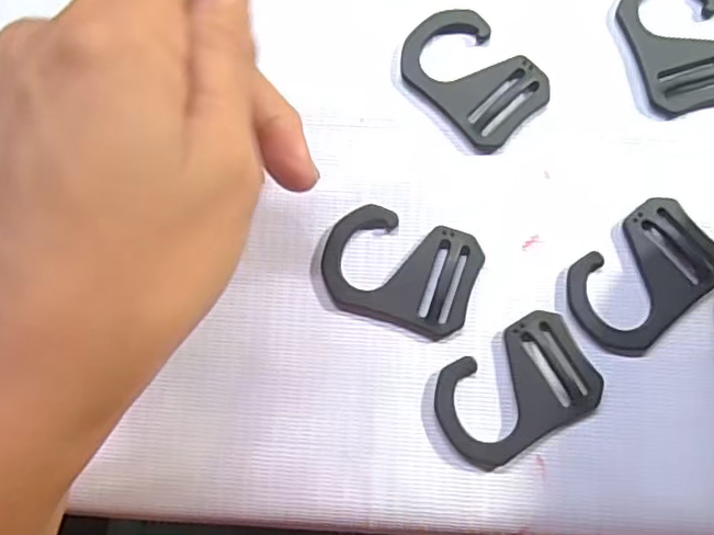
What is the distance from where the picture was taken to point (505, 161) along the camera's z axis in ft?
0.713

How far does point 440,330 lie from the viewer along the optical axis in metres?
0.207

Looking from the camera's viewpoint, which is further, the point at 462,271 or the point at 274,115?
the point at 462,271

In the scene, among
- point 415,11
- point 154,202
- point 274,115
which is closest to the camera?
point 154,202

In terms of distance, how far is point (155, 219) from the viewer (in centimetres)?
13.3

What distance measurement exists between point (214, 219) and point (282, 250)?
7.5 cm

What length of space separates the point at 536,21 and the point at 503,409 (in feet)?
0.437

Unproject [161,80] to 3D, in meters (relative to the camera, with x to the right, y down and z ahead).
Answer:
(-0.040, -0.038, 0.136)

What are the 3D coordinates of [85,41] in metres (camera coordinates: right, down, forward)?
(-0.053, -0.044, 0.131)

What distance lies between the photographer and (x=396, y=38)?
0.749 feet

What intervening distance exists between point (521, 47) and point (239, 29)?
0.109 meters

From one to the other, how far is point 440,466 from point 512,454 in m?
0.023

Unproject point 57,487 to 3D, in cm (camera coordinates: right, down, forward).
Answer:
(-6.6, 4.8, 14.8)

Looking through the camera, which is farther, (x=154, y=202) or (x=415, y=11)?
(x=415, y=11)

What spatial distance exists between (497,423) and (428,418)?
22 mm

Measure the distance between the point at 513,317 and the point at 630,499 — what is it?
0.065 metres

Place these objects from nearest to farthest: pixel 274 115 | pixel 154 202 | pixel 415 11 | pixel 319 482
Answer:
pixel 154 202 < pixel 274 115 < pixel 319 482 < pixel 415 11

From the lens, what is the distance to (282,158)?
0.183 m

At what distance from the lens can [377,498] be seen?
0.666ft

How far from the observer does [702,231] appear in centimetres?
20.4

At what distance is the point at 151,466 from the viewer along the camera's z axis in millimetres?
211

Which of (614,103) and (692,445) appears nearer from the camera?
(692,445)

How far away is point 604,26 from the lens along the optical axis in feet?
0.731
